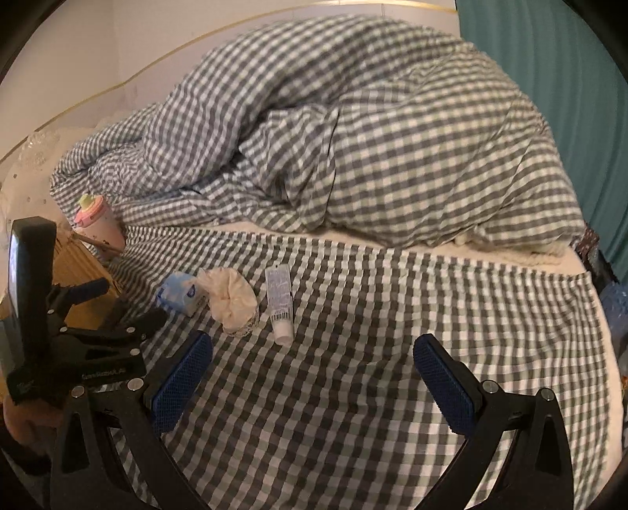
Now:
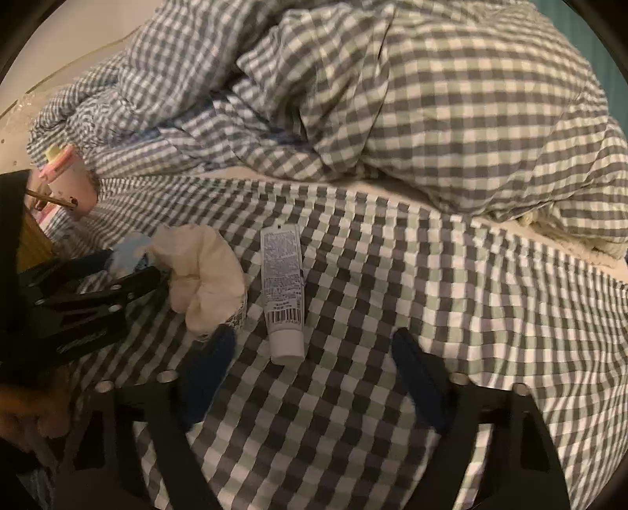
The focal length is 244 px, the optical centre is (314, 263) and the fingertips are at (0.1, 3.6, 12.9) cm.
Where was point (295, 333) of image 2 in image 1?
[287, 325]
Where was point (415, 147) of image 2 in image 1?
[356, 210]
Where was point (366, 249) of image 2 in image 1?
[330, 277]
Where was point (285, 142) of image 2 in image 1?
[277, 203]
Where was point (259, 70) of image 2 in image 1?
[255, 157]
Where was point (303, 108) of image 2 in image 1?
[287, 184]
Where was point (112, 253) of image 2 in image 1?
[160, 286]
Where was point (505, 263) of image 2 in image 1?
[425, 276]
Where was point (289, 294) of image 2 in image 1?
[283, 305]
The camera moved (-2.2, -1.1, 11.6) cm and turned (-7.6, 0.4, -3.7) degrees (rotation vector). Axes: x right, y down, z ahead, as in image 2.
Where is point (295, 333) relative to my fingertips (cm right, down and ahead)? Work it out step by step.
In image 1: (287, 325)
Lens distortion: small
With the camera's turn undone = (287, 325) rotated by (7.6, -0.4, 3.7) degrees = (283, 290)
Shift in y = 290 - 333 = -43 px
Pixels from centre = 290 - 263 = 27 px
Depth = (focal length * move down - pixels from centre * move ahead) / shift = (244 * (-1.1) - 27 * 11.6) / (-43) = (-268.4 - 313.2) / (-43) = -581.6 / (-43) = 13.5 cm
Right of the camera = (x - centre x) * depth / focal length = (295 - 314) * 13.5 / 244 = -1.1 cm
Down from the camera = (y - centre y) * depth / focal length = (333 - 263) * 13.5 / 244 = 3.9 cm
From the fingertips = (right, down, depth) - fingertips = (-1.1, 3.9, 13.5) - (0.1, 3.6, 12.9) = (-1.2, 0.3, 0.6) cm
Would closing now pinch that exact spot? yes
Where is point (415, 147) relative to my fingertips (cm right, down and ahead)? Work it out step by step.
In image 1: (356, 210)
Lens distortion: too large to triangulate
Depth ~ 15.0 cm
Right of the camera ~ 7.3 cm
Down from the camera ~ -8.4 cm
From the fingertips = (right, down, depth) - fingertips = (7.3, -8.4, 15.0) - (0.1, 3.6, 12.9) = (7.2, -12.0, 2.1) cm
Would closing now pinch that exact spot? no
